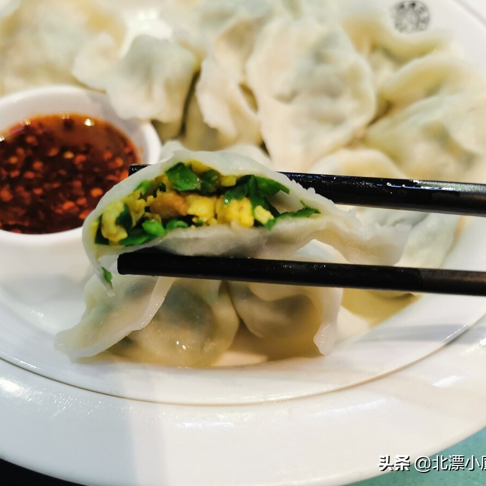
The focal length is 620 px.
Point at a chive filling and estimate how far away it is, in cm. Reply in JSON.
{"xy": [190, 205], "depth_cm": 12.2}
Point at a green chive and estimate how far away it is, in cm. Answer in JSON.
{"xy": [293, 214], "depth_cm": 12.7}
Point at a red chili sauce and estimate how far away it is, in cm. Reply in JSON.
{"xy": [48, 173], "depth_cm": 20.3}
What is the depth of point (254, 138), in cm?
21.2
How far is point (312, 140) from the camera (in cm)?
20.5
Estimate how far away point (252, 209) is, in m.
0.124
